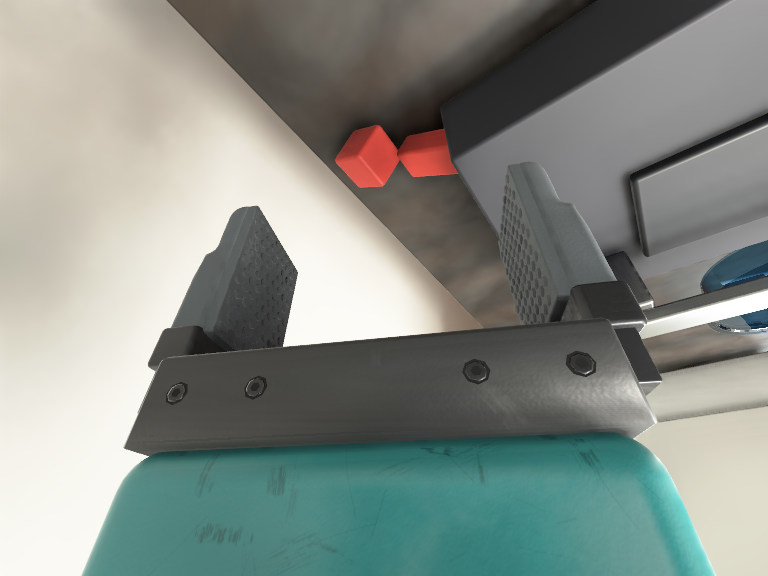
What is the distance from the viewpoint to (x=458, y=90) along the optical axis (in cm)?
16.8

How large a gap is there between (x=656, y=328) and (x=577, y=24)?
14.2 centimetres

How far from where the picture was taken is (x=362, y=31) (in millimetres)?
149

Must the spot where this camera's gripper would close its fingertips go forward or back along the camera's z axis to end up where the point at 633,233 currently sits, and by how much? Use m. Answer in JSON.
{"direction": "forward", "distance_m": 0.047}

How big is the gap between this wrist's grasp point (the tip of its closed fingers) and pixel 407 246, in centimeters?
12.7

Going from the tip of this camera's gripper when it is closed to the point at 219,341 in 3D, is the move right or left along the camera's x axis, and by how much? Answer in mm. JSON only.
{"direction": "left", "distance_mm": 46}

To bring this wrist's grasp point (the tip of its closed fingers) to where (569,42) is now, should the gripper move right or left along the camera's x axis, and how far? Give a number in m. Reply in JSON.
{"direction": "right", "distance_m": 0.073}

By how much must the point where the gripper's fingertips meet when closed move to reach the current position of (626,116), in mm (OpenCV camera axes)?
(91, -42, 0)

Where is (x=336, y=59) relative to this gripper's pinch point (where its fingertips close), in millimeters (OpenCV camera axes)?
(-23, -83, 29)

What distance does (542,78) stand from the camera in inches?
5.31

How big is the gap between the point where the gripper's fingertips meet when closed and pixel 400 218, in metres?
0.107

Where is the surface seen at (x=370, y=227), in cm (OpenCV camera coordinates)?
(-2.2, -10.0, 56.5)

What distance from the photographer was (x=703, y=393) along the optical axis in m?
0.388

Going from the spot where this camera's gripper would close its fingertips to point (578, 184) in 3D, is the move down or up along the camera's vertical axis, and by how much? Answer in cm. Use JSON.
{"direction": "up", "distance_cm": 2.3}

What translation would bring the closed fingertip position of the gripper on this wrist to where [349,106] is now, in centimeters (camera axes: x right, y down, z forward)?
(-1.8, -7.0, 4.5)

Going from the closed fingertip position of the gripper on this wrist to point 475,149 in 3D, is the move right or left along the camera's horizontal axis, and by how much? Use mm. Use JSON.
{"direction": "right", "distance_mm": 37}

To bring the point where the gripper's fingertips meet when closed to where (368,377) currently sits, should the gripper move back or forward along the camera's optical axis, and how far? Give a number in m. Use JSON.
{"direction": "back", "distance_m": 0.064}

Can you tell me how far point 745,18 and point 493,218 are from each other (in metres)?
0.098

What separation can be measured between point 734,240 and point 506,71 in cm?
15.1

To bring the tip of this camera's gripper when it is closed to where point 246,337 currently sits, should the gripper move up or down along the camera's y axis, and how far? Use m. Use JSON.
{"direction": "down", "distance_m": 0.038}
